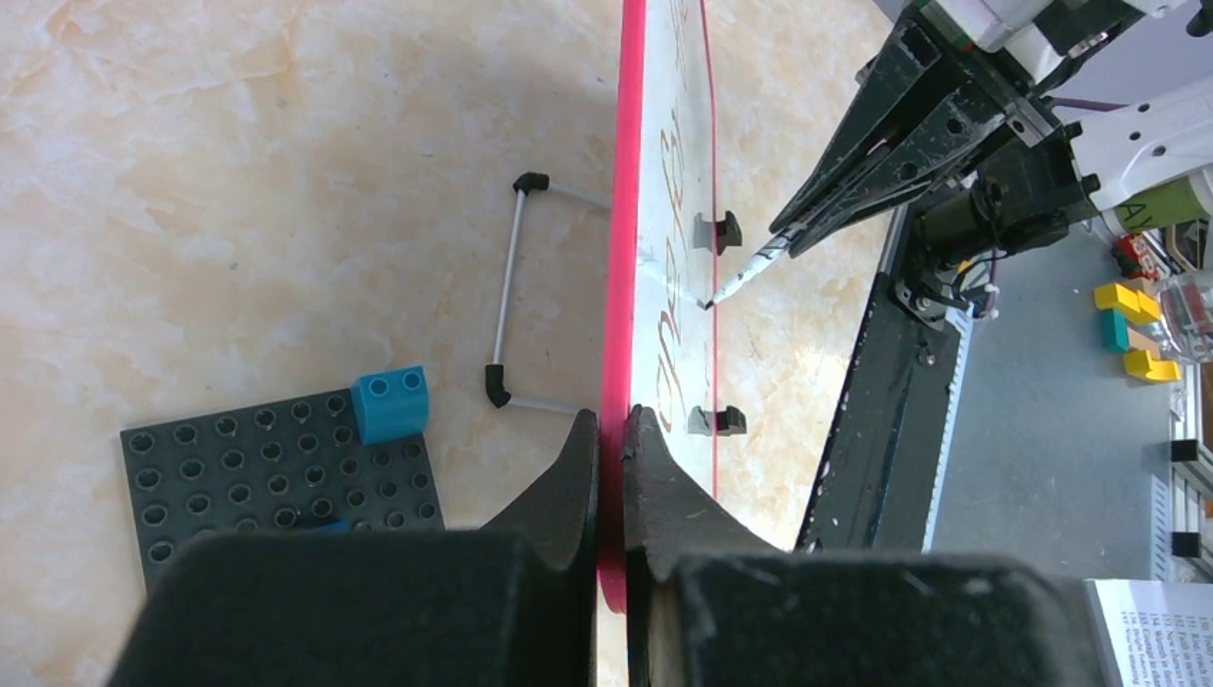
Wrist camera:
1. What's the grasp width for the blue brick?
About 3.4 centimeters, judging by the image.
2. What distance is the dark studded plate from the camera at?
Around 29.2 centimeters.
